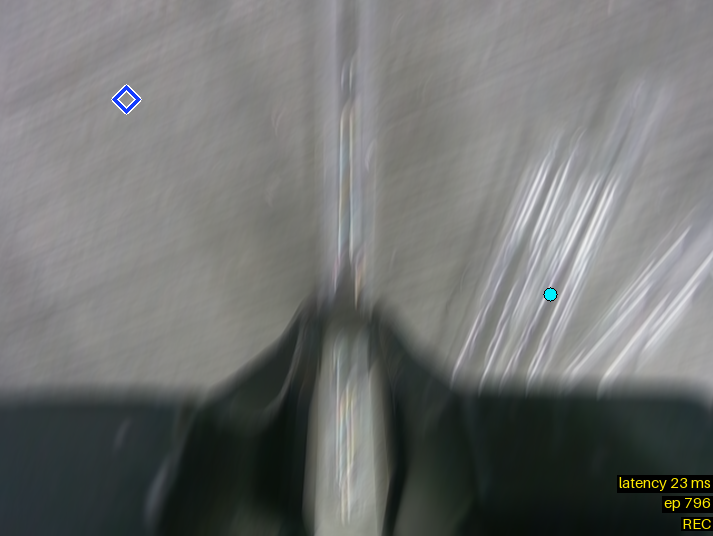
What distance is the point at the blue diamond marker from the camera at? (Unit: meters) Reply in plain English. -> Roughly 0.135 metres.
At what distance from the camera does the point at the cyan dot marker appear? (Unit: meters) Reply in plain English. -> It's 0.147 metres away.
